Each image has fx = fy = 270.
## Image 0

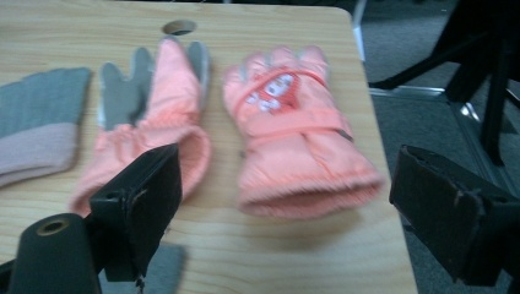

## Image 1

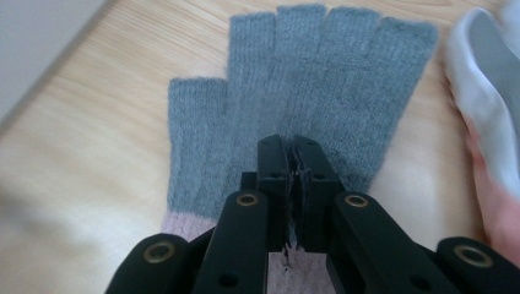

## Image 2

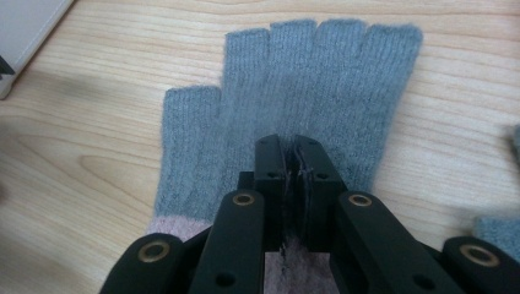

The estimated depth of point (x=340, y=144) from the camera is 96 mm.
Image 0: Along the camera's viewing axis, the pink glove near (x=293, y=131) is 186 mm out.
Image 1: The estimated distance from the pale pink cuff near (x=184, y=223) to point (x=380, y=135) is 98 mm.
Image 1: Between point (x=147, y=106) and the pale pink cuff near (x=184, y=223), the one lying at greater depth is point (x=147, y=106).
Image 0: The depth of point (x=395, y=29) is 1519 mm.
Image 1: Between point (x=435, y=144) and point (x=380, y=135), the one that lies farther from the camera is point (x=435, y=144).
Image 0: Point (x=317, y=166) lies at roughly 163 mm from the camera.
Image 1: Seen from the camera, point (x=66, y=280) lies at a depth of 141 mm.
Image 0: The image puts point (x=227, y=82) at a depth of 257 mm.
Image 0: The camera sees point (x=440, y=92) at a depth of 1170 mm.
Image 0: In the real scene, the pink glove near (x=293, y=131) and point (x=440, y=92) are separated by 1276 mm, point to point.
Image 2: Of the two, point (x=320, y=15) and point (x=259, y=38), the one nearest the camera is point (x=259, y=38).
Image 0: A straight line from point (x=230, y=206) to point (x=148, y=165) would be 131 mm long.
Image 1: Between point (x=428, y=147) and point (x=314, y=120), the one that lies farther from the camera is point (x=428, y=147).
